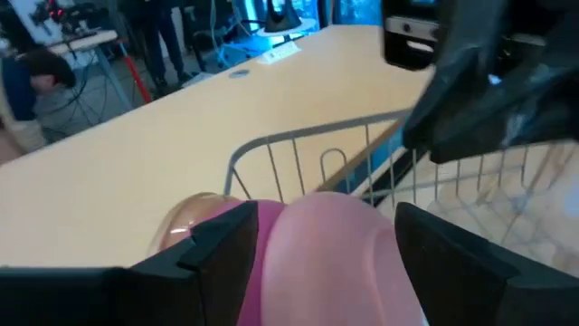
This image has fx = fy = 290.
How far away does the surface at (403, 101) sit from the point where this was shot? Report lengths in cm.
63.7 centimetres
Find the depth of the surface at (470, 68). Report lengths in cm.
13.1 centimetres
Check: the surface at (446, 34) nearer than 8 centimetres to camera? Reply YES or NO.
NO
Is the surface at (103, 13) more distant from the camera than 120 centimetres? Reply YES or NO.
YES
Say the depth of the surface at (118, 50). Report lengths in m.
2.628 metres
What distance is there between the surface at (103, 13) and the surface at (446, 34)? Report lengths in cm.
305.0 centimetres
